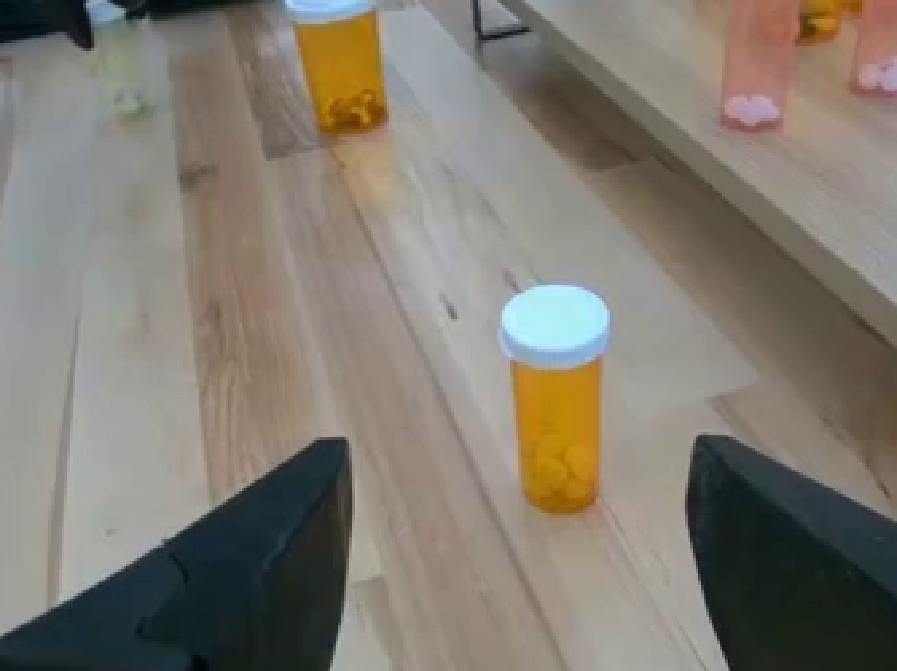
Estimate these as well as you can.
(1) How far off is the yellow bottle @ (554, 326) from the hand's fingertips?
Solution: approx. 108 mm
